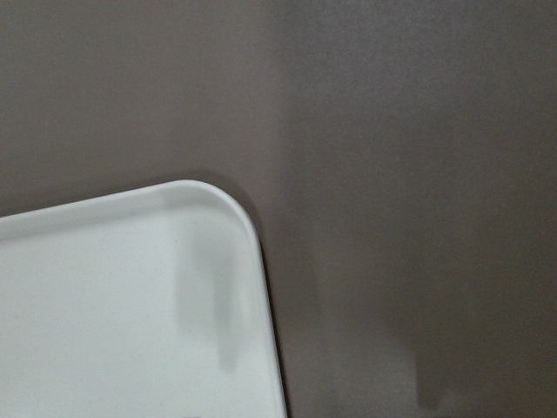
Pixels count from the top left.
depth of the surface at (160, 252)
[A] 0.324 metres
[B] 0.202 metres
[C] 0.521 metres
[B] 0.202 metres

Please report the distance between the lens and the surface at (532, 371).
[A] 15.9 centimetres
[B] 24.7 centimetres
[A] 15.9 centimetres

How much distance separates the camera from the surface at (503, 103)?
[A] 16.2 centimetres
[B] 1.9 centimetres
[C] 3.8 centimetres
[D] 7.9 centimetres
[A] 16.2 centimetres

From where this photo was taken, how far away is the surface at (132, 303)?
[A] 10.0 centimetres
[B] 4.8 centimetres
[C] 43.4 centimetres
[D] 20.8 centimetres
[D] 20.8 centimetres

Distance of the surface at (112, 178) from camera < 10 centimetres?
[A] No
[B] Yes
[A] No

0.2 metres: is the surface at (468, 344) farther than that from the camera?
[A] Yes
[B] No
[B] No

